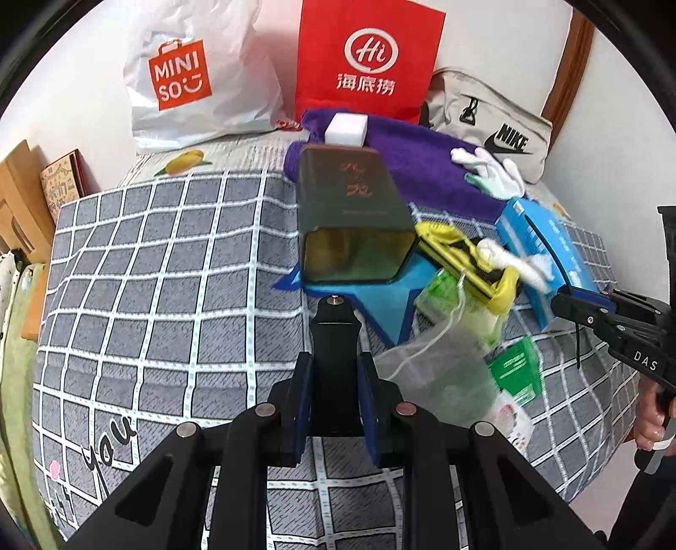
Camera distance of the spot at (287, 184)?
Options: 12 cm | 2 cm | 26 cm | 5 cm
26 cm
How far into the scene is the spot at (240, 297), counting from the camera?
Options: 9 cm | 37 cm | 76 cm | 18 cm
18 cm
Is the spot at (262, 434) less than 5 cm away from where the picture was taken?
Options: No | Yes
No
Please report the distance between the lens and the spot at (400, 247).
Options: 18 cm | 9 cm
18 cm
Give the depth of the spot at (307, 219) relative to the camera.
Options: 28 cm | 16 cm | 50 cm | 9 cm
16 cm
